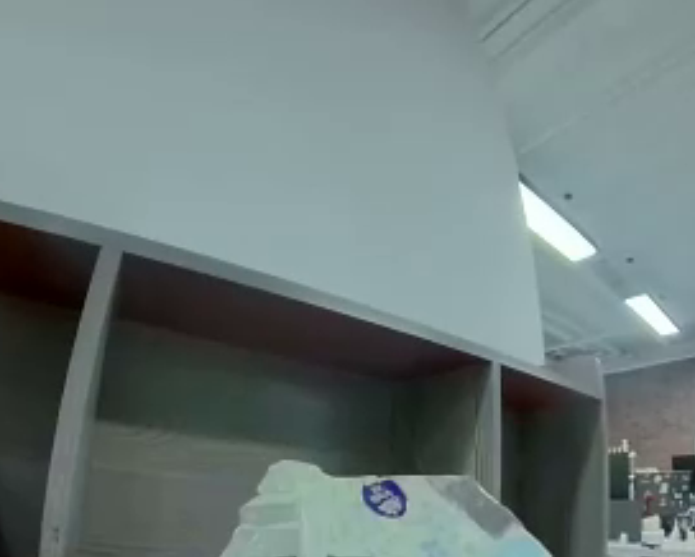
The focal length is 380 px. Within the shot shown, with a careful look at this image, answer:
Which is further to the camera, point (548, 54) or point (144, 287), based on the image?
point (548, 54)

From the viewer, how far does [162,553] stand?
235mm

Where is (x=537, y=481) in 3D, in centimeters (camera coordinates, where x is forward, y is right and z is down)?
(47.6, 28.0, 27.9)

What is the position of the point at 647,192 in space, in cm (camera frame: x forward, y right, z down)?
(222.9, 192.9, -62.2)

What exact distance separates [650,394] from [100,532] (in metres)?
5.561

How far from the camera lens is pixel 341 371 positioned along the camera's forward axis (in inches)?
15.62

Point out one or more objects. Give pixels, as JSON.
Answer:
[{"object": "pack", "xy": [392, 530]}]

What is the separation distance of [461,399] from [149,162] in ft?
1.270

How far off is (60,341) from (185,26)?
0.447 metres

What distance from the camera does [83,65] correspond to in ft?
1.200

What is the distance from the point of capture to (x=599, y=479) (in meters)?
0.415

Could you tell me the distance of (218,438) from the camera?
300 mm

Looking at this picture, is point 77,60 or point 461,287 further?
point 461,287

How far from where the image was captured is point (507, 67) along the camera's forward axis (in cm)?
167.2

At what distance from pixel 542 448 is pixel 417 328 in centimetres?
36.4

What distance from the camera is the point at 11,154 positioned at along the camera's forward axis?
0.945 ft

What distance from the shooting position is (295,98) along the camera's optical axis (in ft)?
1.730

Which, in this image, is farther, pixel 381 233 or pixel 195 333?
pixel 381 233
